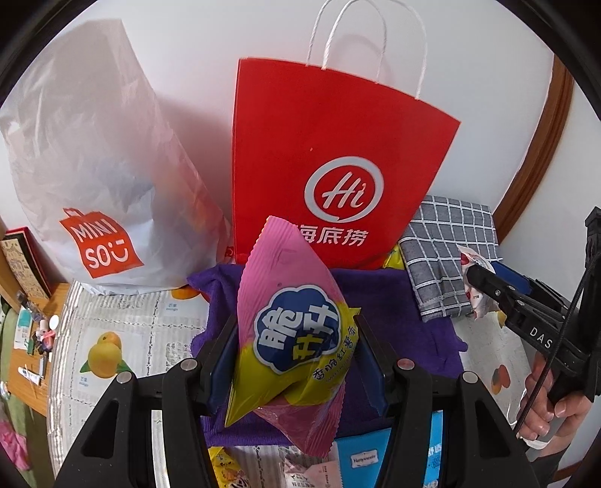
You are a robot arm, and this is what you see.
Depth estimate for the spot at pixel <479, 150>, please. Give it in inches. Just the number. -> 13
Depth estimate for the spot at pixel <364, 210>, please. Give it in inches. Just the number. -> 10
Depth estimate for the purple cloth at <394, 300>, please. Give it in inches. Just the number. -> 13
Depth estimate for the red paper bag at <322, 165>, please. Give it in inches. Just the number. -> 8
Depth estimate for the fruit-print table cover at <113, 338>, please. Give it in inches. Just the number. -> 8
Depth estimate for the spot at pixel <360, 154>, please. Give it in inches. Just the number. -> 7
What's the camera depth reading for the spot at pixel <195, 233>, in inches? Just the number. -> 9
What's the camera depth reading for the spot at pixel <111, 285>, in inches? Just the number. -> 9
